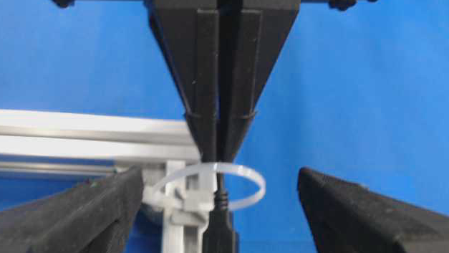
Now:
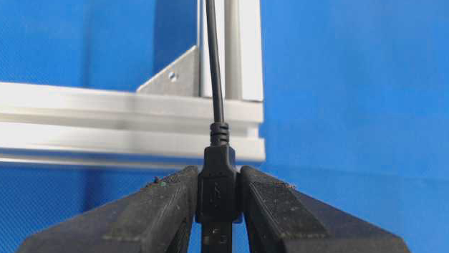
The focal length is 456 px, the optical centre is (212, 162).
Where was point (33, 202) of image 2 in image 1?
out of view
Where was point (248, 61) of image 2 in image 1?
out of view
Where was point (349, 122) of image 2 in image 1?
out of view
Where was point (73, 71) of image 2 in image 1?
out of view
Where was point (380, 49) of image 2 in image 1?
out of view
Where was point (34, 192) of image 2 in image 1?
out of view
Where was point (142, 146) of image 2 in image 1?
out of view
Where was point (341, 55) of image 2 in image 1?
out of view
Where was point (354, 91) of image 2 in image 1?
out of view
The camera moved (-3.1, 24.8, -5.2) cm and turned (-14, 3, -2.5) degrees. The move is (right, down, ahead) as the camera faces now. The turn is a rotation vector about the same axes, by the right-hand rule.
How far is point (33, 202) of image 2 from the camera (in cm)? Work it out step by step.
In image 1: out of view, so can't triangulate
Depth ~ 21.0 cm
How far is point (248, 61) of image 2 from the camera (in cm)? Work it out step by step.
In image 1: out of view, so can't triangulate
Depth ~ 22.8 cm
